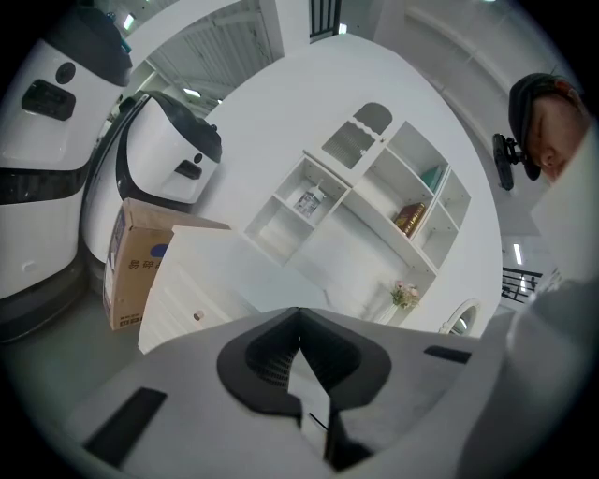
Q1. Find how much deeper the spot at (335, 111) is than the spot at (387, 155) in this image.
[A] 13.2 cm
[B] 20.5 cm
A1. B

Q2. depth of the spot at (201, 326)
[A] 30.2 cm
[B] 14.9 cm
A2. A

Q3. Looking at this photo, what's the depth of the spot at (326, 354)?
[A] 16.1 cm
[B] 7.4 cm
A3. B

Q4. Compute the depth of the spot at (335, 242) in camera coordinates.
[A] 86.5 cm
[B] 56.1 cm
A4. A

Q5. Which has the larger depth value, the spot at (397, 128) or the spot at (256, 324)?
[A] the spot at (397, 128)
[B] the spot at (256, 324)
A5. A

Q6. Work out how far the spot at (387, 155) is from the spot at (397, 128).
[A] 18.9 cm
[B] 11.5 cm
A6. A

